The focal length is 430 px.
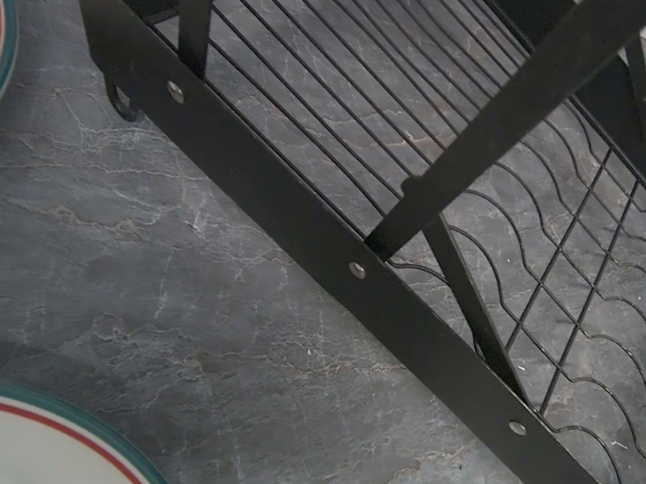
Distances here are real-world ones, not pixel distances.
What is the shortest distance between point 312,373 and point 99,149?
0.459 ft

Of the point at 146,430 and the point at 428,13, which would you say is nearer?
the point at 146,430

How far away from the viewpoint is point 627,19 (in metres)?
0.072

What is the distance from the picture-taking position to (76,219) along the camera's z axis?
22.2 centimetres

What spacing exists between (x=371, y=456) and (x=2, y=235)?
0.179 metres

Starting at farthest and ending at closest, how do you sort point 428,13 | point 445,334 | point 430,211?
point 428,13
point 445,334
point 430,211

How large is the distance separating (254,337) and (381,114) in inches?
6.13

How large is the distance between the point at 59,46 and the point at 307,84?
0.386ft

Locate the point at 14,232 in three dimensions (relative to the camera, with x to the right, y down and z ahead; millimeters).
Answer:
(-120, -1, 214)

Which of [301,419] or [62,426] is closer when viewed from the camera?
[62,426]

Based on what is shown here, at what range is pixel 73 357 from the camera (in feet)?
0.654

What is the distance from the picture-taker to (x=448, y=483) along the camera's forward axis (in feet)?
0.681

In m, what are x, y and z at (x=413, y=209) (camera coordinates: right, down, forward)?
(0.031, -0.010, 0.143)

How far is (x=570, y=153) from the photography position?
0.308 metres

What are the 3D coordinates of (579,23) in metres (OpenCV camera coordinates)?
(0.050, -0.040, 0.078)

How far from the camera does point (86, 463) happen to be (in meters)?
0.170

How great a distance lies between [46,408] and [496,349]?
6.38 inches

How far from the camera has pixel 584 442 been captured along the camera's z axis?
0.218 metres

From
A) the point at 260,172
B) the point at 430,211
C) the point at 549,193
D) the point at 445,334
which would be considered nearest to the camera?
the point at 430,211

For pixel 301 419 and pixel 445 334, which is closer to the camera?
pixel 445 334

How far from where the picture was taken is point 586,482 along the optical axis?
15.4 cm

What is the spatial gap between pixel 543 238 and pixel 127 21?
240 mm

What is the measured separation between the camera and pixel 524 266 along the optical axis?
25.0 cm
